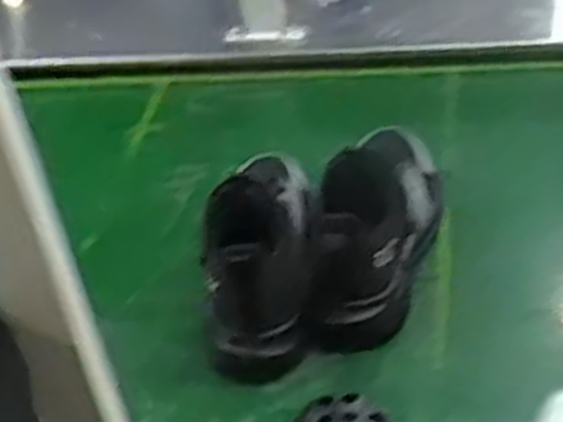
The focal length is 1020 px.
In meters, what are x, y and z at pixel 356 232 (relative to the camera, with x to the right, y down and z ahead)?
(0.056, 0.016, 0.761)

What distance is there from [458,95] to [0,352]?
0.651 metres

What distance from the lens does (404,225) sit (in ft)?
2.614

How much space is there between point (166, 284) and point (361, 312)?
201mm

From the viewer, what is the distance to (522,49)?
3.438ft

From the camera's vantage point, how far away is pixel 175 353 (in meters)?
0.827

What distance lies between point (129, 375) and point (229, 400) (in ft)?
0.261

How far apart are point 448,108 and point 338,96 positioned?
0.127 metres

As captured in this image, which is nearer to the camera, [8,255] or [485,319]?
[8,255]

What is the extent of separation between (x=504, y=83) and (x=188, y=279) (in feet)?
1.339

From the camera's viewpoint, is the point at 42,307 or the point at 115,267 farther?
the point at 115,267

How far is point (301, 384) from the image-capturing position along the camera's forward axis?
2.498ft

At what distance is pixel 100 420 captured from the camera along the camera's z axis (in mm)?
616

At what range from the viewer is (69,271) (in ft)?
1.824

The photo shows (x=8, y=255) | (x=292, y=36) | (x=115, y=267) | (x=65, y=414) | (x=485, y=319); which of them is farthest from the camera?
(x=292, y=36)

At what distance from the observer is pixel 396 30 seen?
1.283 meters

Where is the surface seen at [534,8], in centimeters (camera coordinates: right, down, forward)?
(30.2, -24.2, 120.7)

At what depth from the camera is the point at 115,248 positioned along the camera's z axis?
93.3cm

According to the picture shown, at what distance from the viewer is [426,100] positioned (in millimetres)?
1110

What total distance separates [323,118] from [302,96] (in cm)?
3.4

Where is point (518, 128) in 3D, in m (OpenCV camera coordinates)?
(0.257, -0.090, 1.091)

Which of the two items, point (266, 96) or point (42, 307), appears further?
point (266, 96)

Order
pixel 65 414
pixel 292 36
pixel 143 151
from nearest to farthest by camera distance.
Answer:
pixel 65 414 → pixel 143 151 → pixel 292 36
